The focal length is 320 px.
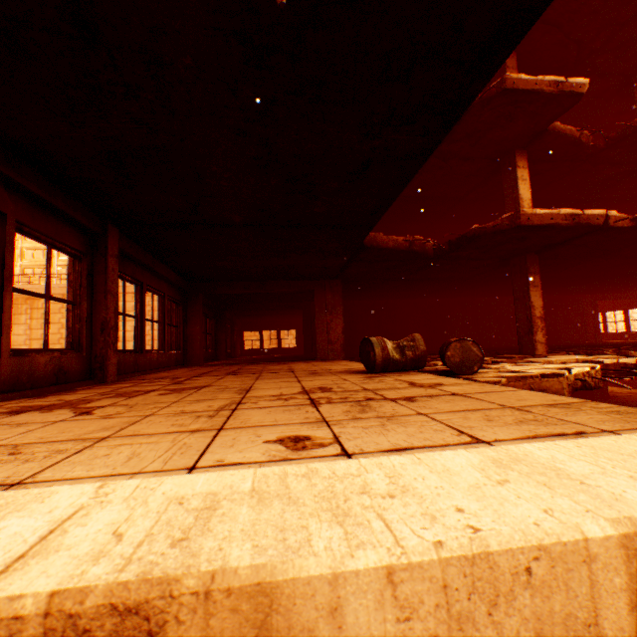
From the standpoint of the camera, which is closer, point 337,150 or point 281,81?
point 281,81

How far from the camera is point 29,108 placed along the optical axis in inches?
113

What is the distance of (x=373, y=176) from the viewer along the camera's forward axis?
14.0 ft

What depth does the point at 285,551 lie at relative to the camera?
53 centimetres

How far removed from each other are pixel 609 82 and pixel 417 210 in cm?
704

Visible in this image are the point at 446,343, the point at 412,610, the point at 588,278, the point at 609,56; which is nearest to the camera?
the point at 412,610

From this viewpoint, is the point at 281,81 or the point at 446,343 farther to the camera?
the point at 446,343

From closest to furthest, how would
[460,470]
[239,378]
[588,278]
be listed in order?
[460,470]
[239,378]
[588,278]

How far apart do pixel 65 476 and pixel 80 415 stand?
1.41 meters

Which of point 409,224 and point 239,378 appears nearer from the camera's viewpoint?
point 239,378

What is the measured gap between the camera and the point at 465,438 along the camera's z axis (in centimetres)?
132

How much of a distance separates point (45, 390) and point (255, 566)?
4.60m

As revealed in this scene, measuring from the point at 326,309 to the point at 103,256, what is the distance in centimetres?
669

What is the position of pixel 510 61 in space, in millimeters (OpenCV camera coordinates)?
(5541, -7441, 9211)

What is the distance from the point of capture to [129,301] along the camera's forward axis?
4306cm

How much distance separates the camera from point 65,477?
1086 millimetres

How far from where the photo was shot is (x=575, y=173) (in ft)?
34.3

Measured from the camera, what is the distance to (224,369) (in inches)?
281

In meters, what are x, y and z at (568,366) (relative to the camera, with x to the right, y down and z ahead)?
(4.03, 0.78, 5.12)

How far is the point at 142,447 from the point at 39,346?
53.3 m

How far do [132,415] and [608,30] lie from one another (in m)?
14.2

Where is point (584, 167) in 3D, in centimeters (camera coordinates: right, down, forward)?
(842, -477, 1008)

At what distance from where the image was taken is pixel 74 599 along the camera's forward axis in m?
0.46
